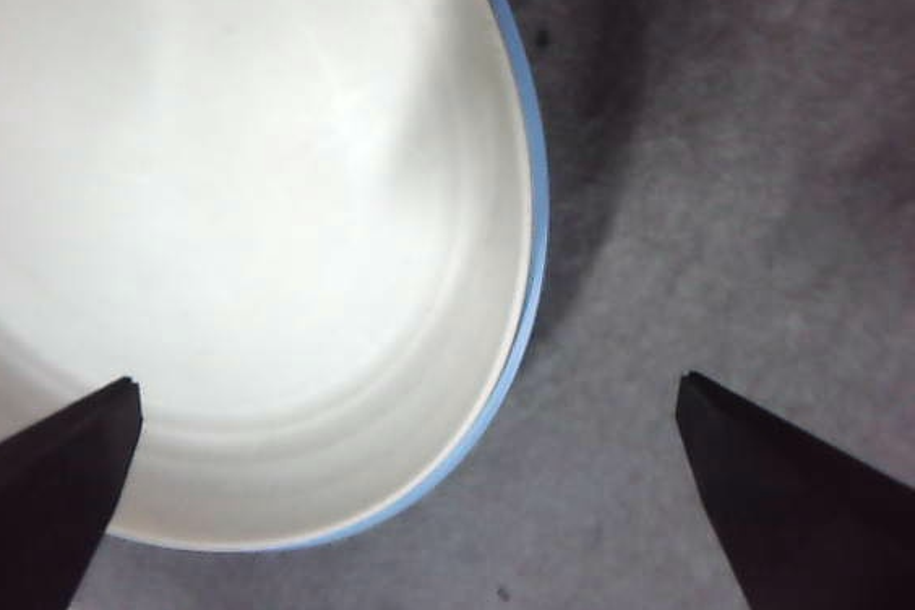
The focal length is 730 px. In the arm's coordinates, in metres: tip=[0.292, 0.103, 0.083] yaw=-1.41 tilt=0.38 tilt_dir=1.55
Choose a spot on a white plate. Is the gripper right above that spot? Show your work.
White plate: at (213, 145)
Where the gripper would land: (484, 304)
Offset right in the image ≈ -0.077 m
Offset up in the image ≈ 0.028 m
Image right, in the arm's axes = (cos(yaw), sin(yaw)) = (cos(-1.41), sin(-1.41)) = (0.160, -0.987)
Image up, in the arm's axes = (-sin(yaw), cos(yaw)) = (0.987, 0.160)
Move = offset right · image right + offset up · image up = -0.077 · (0.160, -0.987) + 0.028 · (0.987, 0.160) = (0.015, 0.080) m
Target = tip + move = (0.292, 0.103) + (0.015, 0.080) = (0.307, 0.183) m
Length of the move = √(0.015² + 0.080²) = 0.081 m
Lined up (within 0.02 m)? 0.081 ≥ 0.02, so no
